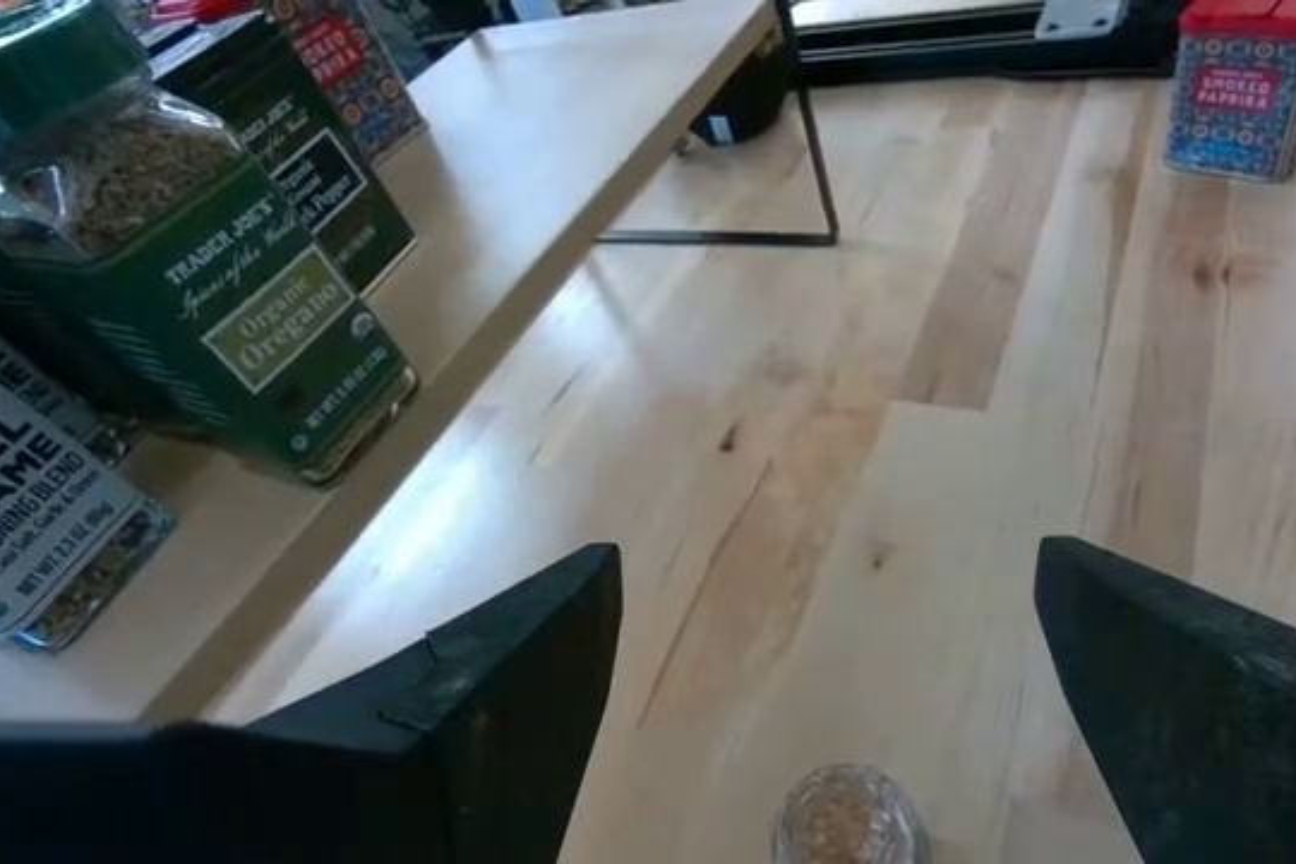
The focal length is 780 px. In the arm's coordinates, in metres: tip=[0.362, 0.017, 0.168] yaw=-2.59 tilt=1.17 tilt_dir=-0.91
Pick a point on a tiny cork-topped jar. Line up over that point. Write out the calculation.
Tiny cork-topped jar: pixel (841, 819)
Spot straight below the gripper: below the picture
Gap right in the picture: about -0.016 m
Gap up in the picture: about 0.010 m
Picture right, in the arm's axes = (cos(yaw), sin(yaw)) = (cos(-2.59), sin(-2.59)) = (-0.852, -0.524)
Picture up, in the arm's axes = (-sin(yaw), cos(yaw)) = (0.524, -0.852)
Move = gap right * picture right + gap up * picture up = -0.016 * (-0.852, -0.524) + 0.010 * (0.524, -0.852) = (0.019, 0.000) m
Target = tip + move = (0.362, 0.017) + (0.019, 0.000) = (0.381, 0.017) m
Distance to move = sqrt(0.019^2 + 0.000^2) = 0.019 m
Already lined up (within 0.02 m)? 0.019 < 0.02, so yes
